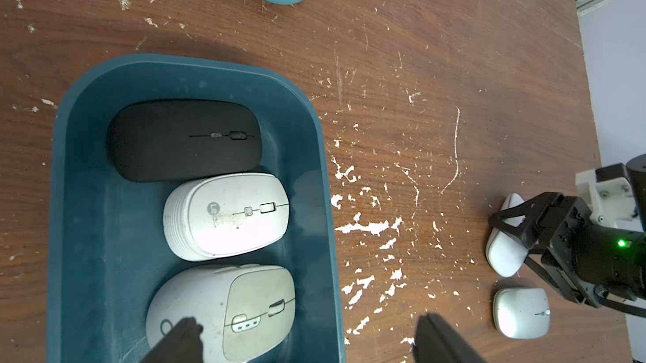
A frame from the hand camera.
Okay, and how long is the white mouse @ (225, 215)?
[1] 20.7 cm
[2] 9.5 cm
2
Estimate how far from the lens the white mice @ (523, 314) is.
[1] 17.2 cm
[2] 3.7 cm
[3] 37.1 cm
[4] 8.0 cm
3
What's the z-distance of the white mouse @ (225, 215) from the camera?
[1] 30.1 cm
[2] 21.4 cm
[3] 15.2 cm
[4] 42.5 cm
2
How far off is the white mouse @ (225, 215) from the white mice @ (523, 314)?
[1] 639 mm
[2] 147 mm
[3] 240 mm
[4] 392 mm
4
